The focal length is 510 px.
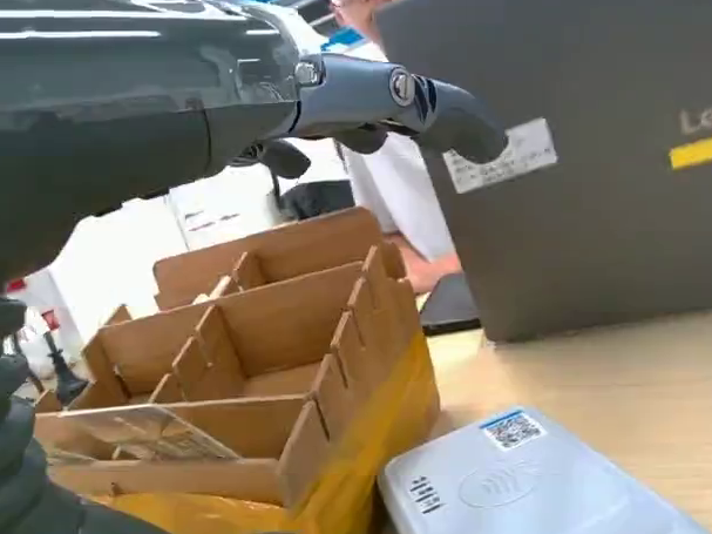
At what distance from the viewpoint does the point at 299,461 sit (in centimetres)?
20.0

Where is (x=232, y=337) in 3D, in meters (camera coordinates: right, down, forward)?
(-0.088, 0.050, 0.364)

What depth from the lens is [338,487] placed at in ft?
0.718

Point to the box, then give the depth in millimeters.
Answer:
(255, 362), 368 millimeters

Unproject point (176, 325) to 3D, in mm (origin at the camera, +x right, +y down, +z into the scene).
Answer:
(-128, 42, 366)

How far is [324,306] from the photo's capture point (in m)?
0.336

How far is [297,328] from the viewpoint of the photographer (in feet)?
1.141

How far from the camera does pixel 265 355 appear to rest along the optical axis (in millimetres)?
363

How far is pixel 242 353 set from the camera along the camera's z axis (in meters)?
0.368

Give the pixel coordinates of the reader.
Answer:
(524, 485)

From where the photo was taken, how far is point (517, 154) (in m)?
0.336

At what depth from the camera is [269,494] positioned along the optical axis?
193mm
